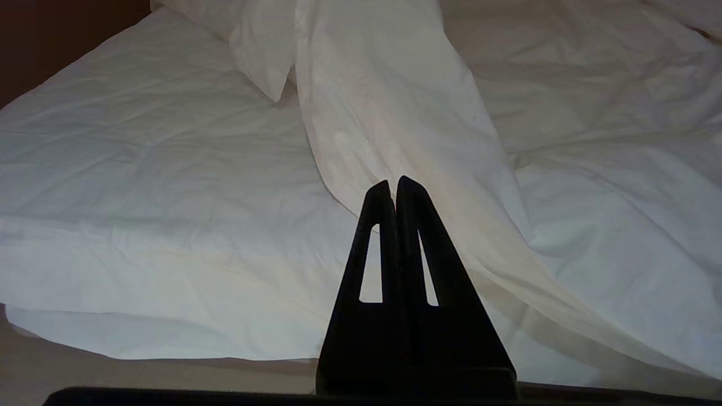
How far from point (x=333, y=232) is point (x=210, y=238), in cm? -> 15 centimeters
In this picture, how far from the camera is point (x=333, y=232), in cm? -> 43 centimeters
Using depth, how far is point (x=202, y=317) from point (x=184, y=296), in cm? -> 4 centimeters
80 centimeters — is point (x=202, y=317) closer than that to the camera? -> yes
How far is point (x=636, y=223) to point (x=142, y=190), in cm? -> 54 centimeters
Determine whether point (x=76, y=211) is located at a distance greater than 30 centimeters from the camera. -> yes
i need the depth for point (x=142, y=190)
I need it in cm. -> 47 centimeters
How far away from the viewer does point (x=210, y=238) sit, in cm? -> 43 centimeters
